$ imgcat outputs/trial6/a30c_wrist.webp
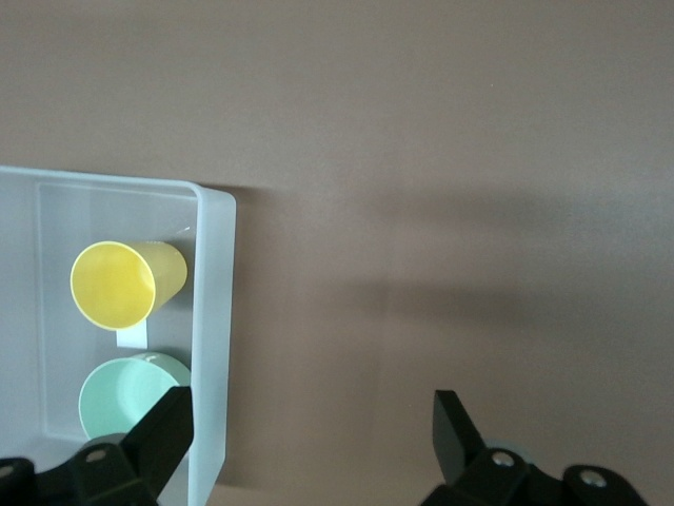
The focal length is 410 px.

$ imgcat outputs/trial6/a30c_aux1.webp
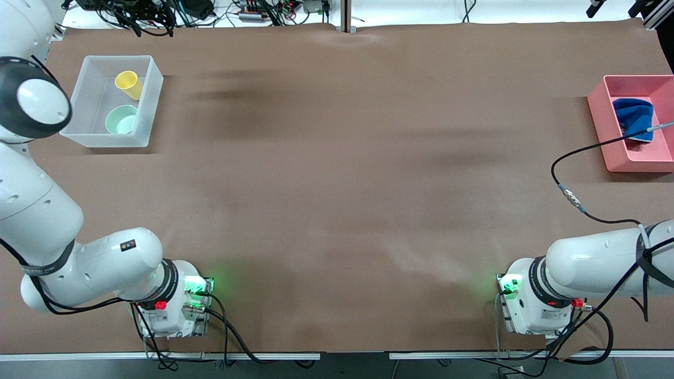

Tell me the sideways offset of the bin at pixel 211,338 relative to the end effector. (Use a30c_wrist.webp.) Estimate: 10.8 centimetres to the left.
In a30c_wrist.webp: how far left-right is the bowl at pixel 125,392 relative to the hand Something like 22.9 centimetres to the left.
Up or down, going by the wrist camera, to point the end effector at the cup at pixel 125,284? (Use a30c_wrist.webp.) Needs to go up.
